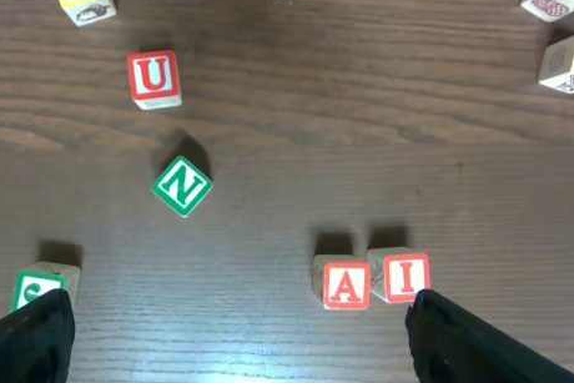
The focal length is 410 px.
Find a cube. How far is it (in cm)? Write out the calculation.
Pixel: (155, 89)
Edge pixels: (151, 53), (158, 108)
Apparent size = sqrt((158 - 151)^2 + (108 - 53)^2) = 55 px
True size: about 3.5 cm
Depth = focal length * true size / apparent size = 410 * 3.5 / 55 = 26.1 cm
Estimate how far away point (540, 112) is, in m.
0.305
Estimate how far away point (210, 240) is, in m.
0.286
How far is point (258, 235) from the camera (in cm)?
28.8
